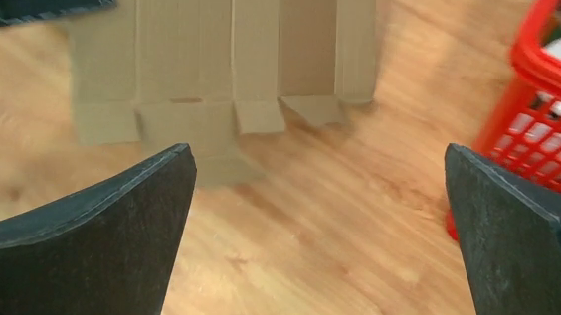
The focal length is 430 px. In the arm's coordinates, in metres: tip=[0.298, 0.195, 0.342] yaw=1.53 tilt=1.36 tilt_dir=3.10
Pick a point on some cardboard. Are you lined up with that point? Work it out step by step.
Cardboard: pixel (235, 37)
Spot straight below the gripper: (312, 268)
Error right in the picture ≈ -0.073 m
Error up in the picture ≈ 0.189 m
Picture right, in the arm's axes = (cos(yaw), sin(yaw)) = (cos(1.53), sin(1.53)) = (0.041, 0.999)
Picture up, in the arm's axes = (-sin(yaw), cos(yaw)) = (-0.999, 0.041)
Move = error right * picture right + error up * picture up = -0.073 * (0.041, 0.999) + 0.189 * (-0.999, 0.041) = (-0.192, -0.065) m
New position = tip + move = (0.298, 0.195) + (-0.192, -0.065) = (0.106, 0.130) m
Length of the move = sqrt((-0.192)^2 + (-0.065)^2) = 0.203 m
Lined up (within 0.02 m)? 0.203 >= 0.02, so no
